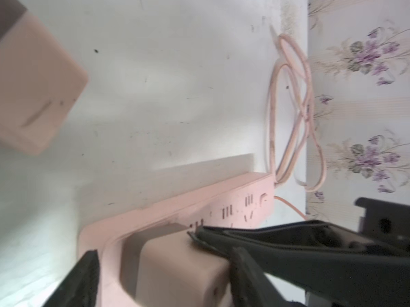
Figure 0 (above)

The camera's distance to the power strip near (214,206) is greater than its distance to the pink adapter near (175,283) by eighty-five millimetres.
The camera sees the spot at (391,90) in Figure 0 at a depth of five hundred thirty-eight millimetres.
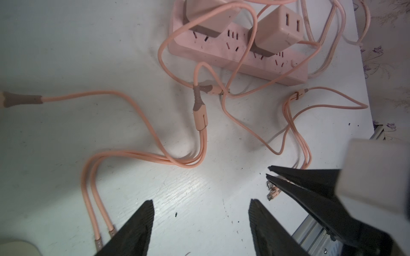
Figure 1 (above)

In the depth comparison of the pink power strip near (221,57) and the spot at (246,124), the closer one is the pink power strip near (221,57).
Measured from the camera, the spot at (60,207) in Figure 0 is one hundred eight millimetres away.
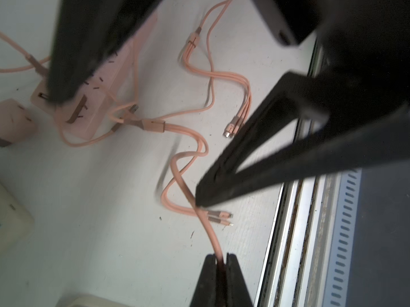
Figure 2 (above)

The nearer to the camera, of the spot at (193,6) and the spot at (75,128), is the spot at (75,128).
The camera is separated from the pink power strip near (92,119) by two hundred seventy-one millimetres.
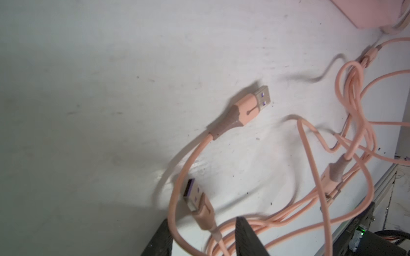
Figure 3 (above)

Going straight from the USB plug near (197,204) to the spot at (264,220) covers eighty-seven millimetres.
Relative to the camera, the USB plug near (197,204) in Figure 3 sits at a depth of ninety-four millimetres.
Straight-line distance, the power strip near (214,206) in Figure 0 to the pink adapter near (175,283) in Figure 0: eighty-seven millimetres.
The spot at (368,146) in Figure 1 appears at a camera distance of sixty-six millimetres.
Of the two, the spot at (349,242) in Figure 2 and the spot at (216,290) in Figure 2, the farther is the spot at (349,242) in Figure 2.
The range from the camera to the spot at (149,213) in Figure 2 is two hundred eighty millimetres.
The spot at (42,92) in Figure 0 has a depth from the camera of seventy-four millimetres.
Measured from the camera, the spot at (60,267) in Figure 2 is two hundred fifty-eight millimetres away.
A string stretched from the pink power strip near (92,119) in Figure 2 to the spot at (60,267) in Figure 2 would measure one hundred eighty millimetres.
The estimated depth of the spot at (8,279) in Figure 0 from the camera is ninety-two millimetres.
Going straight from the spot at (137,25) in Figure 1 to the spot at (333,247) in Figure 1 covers five hundred twenty-seven millimetres.
